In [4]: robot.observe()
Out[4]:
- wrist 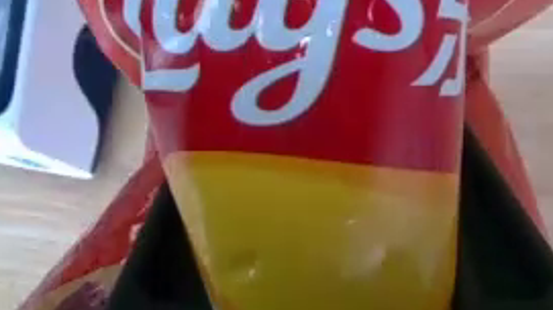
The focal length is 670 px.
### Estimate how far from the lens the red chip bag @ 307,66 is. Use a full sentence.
The range from the camera to the red chip bag @ 307,66 is 0.063 m.

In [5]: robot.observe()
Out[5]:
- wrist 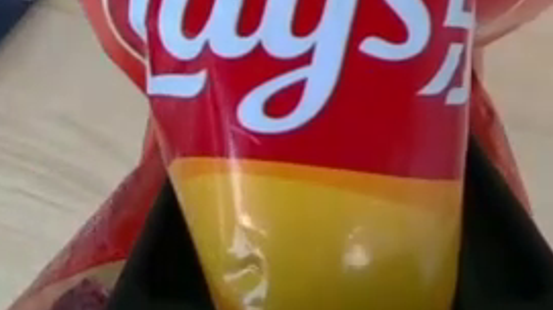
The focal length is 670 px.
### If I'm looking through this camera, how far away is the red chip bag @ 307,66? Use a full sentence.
From where the picture was taken, the red chip bag @ 307,66 is about 0.063 m away.

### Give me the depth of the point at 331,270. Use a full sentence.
The estimated depth of the point at 331,270 from the camera is 0.066 m.

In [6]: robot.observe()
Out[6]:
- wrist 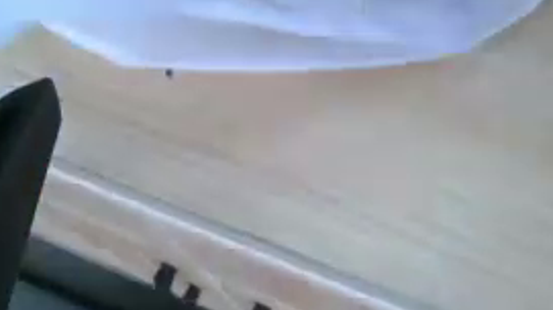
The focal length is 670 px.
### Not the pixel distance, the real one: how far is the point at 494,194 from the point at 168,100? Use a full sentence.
The straight-line distance between the point at 494,194 and the point at 168,100 is 0.117 m.

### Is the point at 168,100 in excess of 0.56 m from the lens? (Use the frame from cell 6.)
no

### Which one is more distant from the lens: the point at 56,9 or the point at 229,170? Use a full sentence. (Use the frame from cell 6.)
Of the point at 56,9 and the point at 229,170, the camera is farther from the point at 229,170.

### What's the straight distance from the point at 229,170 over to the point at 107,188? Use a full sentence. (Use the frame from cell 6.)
The distance of the point at 229,170 from the point at 107,188 is about 0.043 m.

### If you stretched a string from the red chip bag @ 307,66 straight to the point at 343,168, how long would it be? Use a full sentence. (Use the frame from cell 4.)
From the red chip bag @ 307,66 to the point at 343,168 it is 0.010 m.

